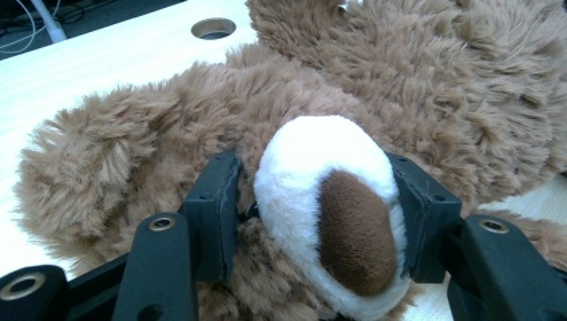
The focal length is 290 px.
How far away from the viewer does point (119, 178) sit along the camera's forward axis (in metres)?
0.079

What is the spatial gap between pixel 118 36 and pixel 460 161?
13.77 inches

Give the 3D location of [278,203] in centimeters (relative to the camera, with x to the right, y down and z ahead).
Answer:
(-0.1, 1.1, 7.3)

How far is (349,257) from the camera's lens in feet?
0.227

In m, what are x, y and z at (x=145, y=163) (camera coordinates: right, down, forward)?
(-0.039, 0.001, 0.081)

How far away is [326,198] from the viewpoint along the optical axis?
72 millimetres

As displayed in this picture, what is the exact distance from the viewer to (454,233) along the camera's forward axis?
0.219 ft

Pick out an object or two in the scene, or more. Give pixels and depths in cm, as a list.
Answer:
- muzzle [321,201]: 7.2 cm

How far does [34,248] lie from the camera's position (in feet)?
0.544

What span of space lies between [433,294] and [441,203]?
11.1 centimetres

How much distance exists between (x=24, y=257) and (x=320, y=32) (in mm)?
201

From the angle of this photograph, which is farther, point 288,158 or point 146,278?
point 288,158

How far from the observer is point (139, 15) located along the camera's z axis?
5.711 feet

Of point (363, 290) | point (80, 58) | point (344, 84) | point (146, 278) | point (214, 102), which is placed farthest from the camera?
point (80, 58)

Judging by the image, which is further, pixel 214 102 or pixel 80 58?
pixel 80 58

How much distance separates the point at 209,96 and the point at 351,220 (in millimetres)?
57

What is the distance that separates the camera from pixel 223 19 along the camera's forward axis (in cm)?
33.9

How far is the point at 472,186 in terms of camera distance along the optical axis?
112 millimetres
